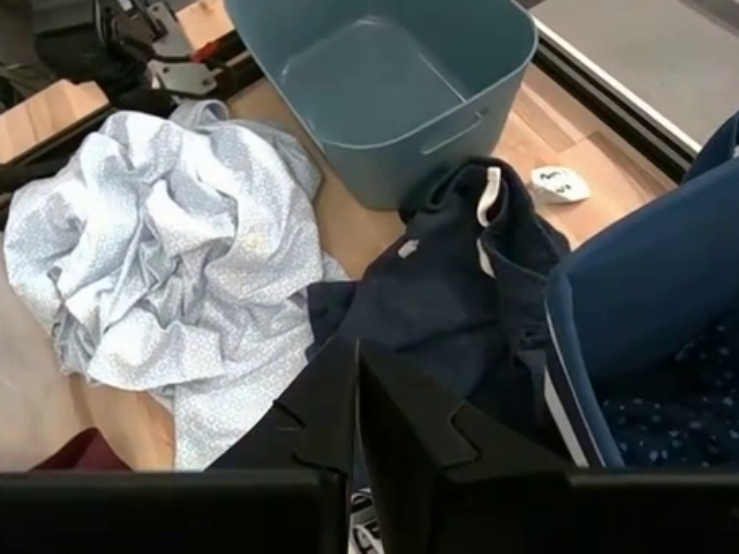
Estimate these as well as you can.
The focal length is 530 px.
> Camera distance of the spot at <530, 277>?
roughly 38.8 centimeters
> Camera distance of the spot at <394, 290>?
roughly 42.1 centimeters
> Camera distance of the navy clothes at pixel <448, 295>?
roughly 42.4 centimeters
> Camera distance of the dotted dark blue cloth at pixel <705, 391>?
roughly 34.4 centimeters
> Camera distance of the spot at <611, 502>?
roughly 3.6 centimeters
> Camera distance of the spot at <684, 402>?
roughly 33.8 centimeters
